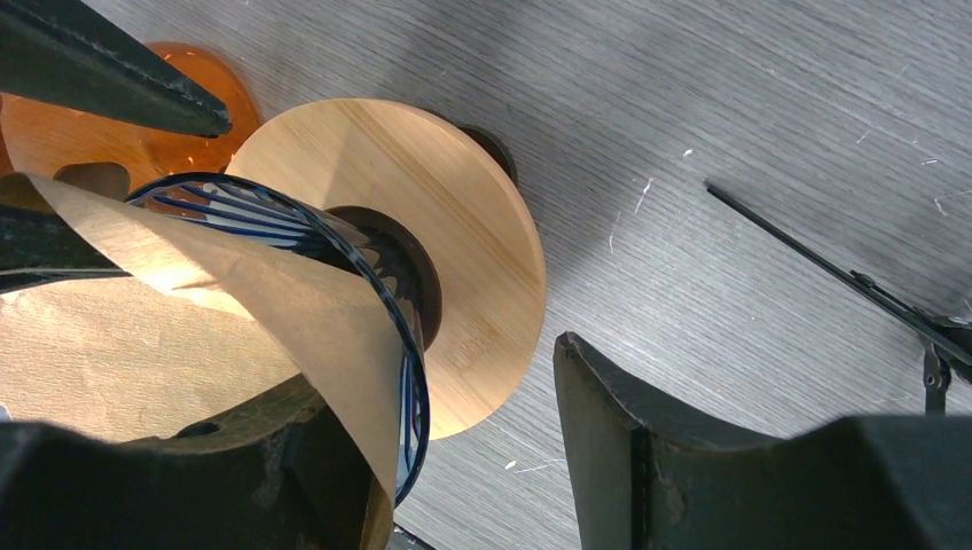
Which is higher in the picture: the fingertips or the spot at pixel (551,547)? the fingertips
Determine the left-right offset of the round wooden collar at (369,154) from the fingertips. 0.030 meters to the left
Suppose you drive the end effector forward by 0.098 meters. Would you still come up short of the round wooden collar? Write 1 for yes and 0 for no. 0
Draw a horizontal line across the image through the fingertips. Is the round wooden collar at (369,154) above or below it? above
